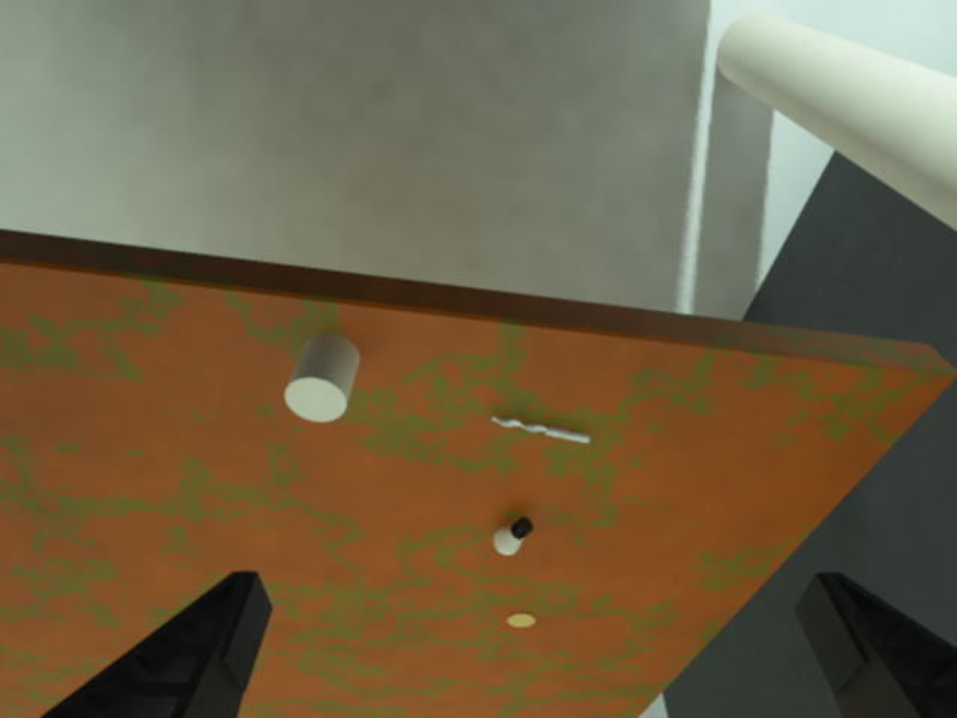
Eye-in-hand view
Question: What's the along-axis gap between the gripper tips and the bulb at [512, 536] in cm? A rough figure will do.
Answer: 17

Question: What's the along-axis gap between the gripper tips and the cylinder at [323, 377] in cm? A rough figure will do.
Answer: 14

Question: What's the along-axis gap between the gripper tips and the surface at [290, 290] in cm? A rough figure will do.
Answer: 18

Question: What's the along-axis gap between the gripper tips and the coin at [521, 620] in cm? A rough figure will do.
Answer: 19

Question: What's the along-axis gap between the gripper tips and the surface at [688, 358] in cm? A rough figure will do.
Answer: 18

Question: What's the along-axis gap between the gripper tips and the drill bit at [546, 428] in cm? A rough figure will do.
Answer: 18

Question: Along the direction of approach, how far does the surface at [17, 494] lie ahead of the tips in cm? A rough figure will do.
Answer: 19

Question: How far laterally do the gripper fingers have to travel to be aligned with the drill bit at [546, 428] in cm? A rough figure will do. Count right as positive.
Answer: +3

